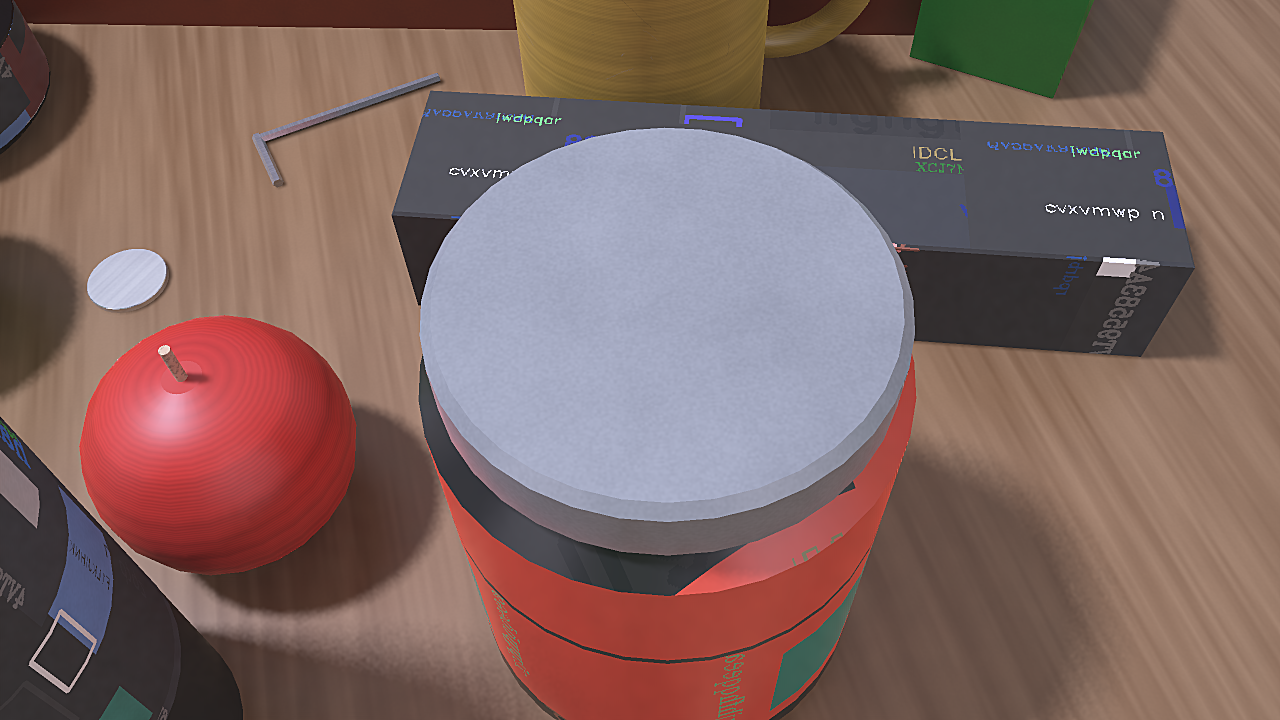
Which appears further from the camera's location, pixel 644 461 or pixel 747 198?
pixel 747 198

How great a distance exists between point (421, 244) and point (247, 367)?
0.069 meters

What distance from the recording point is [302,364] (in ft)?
0.830

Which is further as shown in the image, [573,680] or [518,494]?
[573,680]

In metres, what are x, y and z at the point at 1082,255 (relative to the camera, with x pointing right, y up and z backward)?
(0.110, 0.026, -0.276)

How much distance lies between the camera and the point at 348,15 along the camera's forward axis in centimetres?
39.0

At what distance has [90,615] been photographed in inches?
7.25

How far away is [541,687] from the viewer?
0.759ft

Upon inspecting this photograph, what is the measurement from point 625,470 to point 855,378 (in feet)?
0.125

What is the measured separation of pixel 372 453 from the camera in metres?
0.293

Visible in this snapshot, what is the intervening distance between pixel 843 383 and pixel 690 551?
0.112 ft

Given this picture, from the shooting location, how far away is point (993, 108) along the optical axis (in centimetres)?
36.4

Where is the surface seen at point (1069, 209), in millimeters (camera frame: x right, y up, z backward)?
(110, 39, -284)

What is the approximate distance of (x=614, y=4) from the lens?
288 millimetres

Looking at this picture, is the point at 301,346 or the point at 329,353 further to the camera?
the point at 329,353

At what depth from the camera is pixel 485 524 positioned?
176 mm

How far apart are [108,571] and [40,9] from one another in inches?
11.18

